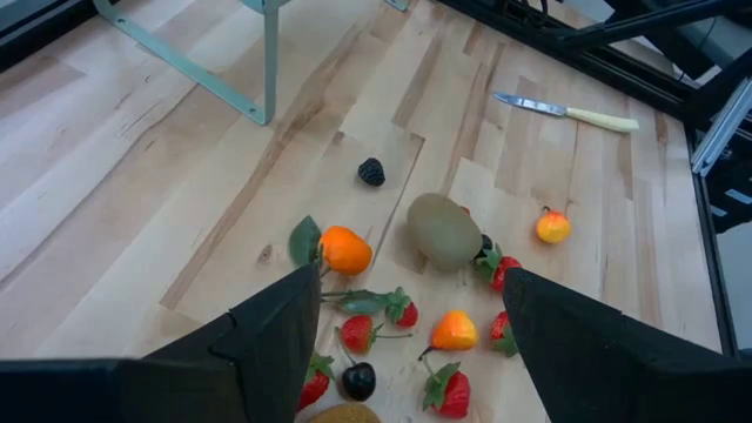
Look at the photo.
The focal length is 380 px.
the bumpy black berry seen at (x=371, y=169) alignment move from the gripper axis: left 0.7 inches / down 1.0 inches
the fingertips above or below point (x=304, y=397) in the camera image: above
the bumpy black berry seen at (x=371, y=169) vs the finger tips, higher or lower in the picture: higher
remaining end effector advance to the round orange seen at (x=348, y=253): 6.4 inches
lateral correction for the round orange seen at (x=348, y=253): left
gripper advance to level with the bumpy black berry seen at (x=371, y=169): 10.0 inches
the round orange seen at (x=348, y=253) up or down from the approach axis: down
